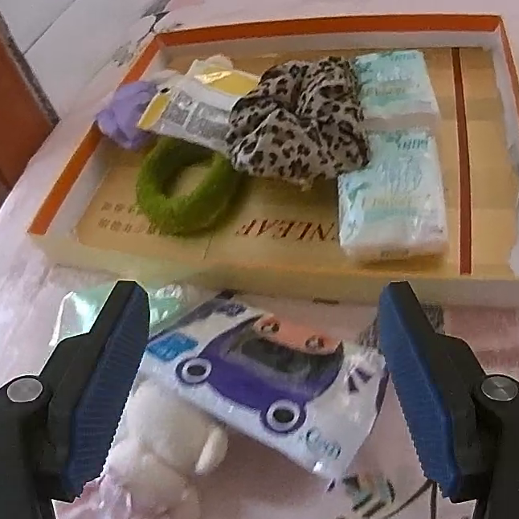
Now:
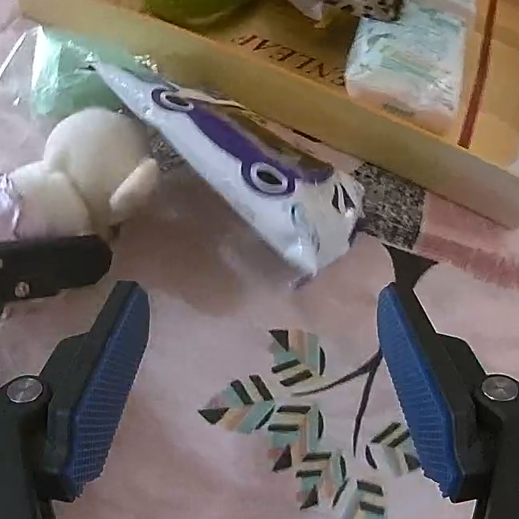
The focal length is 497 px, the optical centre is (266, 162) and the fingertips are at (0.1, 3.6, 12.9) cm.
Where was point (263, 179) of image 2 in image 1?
[280, 419]
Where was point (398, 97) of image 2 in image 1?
[390, 242]
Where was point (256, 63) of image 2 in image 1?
[263, 253]
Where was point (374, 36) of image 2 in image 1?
[352, 190]
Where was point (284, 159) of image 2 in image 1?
[294, 380]
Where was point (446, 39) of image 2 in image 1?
[417, 161]
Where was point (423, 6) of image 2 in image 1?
[389, 134]
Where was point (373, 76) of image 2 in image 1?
[362, 233]
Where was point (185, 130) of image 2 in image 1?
[212, 399]
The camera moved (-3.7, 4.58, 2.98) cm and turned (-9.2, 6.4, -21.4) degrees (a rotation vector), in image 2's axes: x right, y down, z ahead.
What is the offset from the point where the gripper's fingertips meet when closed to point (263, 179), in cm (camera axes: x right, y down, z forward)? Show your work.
Match in image 1: (280, 419)
Lens distortion: too large to triangulate
Depth by eye ≈ 14.8 cm
Right of the camera = (x − centre x) × depth ÷ focal length = (263 − 266) × 14.8 ÷ 497 = -0.1 cm
Down from the camera = (y − centre y) × depth ÷ focal length = (179 − 162) × 14.8 ÷ 497 = 0.5 cm
From the fingertips = (right, down, depth) − fingertips = (-0.1, 0.5, 14.8) − (0.1, 3.6, 12.9) = (-0.2, -3.1, 1.9) cm
Between the fingers? no
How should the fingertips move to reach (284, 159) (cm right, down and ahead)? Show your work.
Match in image 1: (294, 380)
Lens distortion: too large to triangulate
Depth by eye ≈ 15.7 cm
Right of the camera = (x − centre x) × depth ÷ focal length = (284 − 266) × 15.7 ÷ 497 = 0.6 cm
Down from the camera = (y − centre y) × depth ÷ focal length = (159 − 162) × 15.7 ÷ 497 = -0.1 cm
From the fingertips = (right, down, depth) − fingertips = (0.6, -0.1, 15.7) − (0.1, 3.6, 12.9) = (0.5, -3.7, 2.8) cm
Between the fingers? no
